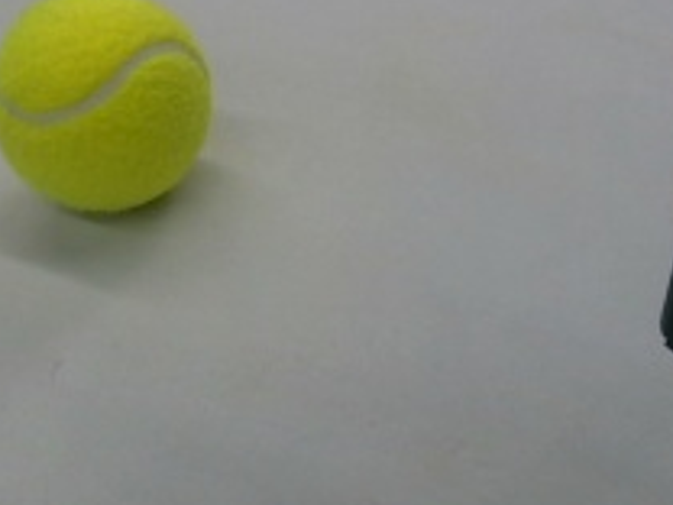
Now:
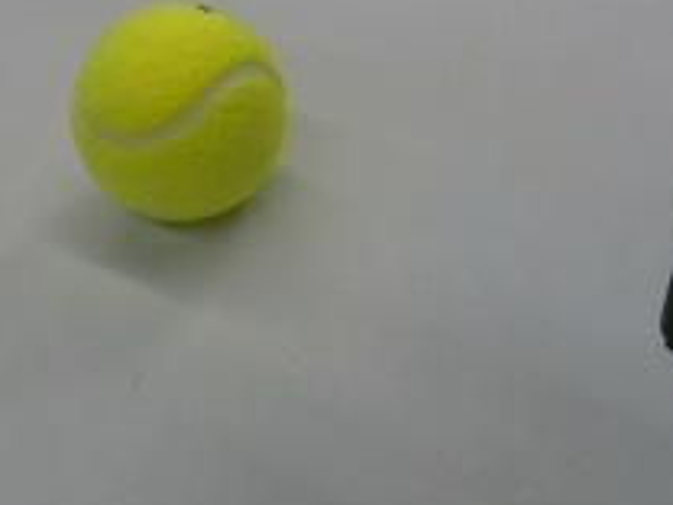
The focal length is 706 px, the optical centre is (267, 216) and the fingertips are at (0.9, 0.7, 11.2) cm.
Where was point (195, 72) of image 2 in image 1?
[112, 47]
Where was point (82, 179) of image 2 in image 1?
[6, 178]
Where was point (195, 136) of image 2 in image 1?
[112, 111]
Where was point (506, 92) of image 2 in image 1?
[440, 89]
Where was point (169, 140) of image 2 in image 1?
[86, 116]
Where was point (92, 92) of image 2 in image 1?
[6, 73]
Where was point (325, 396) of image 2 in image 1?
[259, 376]
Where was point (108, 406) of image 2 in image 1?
[23, 395]
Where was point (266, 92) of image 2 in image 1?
[188, 71]
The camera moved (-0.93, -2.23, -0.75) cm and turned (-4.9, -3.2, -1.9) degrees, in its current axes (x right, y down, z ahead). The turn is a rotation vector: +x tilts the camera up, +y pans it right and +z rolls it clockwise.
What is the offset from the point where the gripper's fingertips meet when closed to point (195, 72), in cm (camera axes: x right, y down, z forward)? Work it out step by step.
Same point in image 1: (112, 47)
Lens distortion: small
Without the rotation = (112, 47) rotated by (4.9, 3.2, 1.9) degrees = (156, -21)
Disparity in y = -21 - 72 = -93 px
Pixels from centre = -21 - 216 = -237 px
Depth = (focal length × move down - pixels from centre × move ahead) / disparity = (706 × (-2.23) - (-237) × (-0.75)) / (-93) = (-1574.38 - 177.75) / (-93) = -1752.13 / (-93) = 18.8 cm
Right of the camera = (x - centre x) × depth / focal length = (195 - 267) × 18.8 / 706 = -1.9 cm
Down from the camera = (y - centre y) × depth / focal length = (72 - 216) × 18.8 / 706 = -3.8 cm
From the fingertips = (right, down, depth) - fingertips = (-1.9, -3.8, 18.8) - (0.9, 0.7, 11.2) = (-2.8, -4.5, 7.6) cm
Between the fingers? no
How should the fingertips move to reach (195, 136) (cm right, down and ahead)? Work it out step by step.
Same point in image 1: (112, 111)
Lens distortion: small
Without the rotation = (112, 111) rotated by (4.9, 3.2, 1.9) degrees = (155, 45)
Disparity in y = 45 - 136 = -91 px
Pixels from centre = 45 - 216 = -171 px
Depth = (focal length × move down - pixels from centre × move ahead) / disparity = (706 × (-2.23) - (-171) × (-0.75)) / (-91) = (-1574.38 - 128.25) / (-91) = -1702.63 / (-91) = 18.7 cm
Right of the camera = (x - centre x) × depth / focal length = (195 - 267) × 18.7 / 706 = -1.9 cm
Down from the camera = (y - centre y) × depth / focal length = (136 - 216) × 18.7 / 706 = -2.1 cm
From the fingertips = (right, down, depth) - fingertips = (-1.9, -2.1, 18.7) - (0.9, 0.7, 11.2) = (-2.8, -2.8, 7.5) cm
Between the fingers? no
